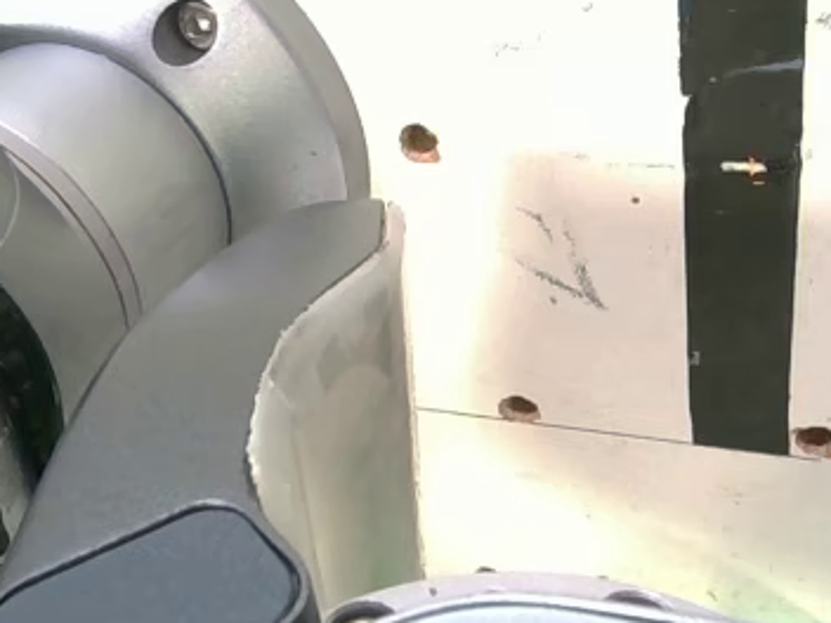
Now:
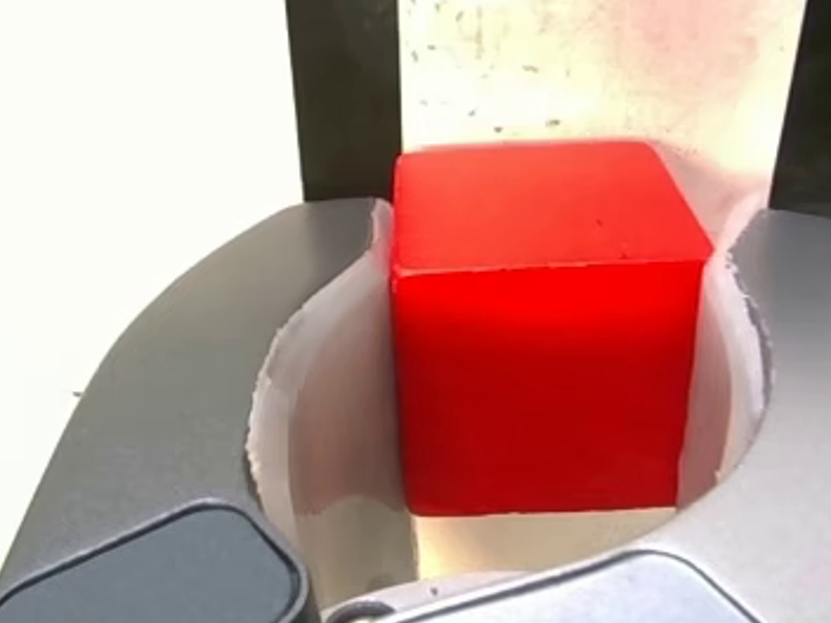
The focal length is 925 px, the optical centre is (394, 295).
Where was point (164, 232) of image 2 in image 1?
out of view
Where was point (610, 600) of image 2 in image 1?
on the gripper
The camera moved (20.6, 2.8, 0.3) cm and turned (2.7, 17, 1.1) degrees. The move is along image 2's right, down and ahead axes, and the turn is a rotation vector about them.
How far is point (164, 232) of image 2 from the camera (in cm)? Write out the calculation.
In image 1: out of view, so can't triangulate
Depth ≈ 17.1 cm
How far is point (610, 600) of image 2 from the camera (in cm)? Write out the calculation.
In image 1: it moves with the camera, so can't triangulate
Depth ≈ 6.2 cm
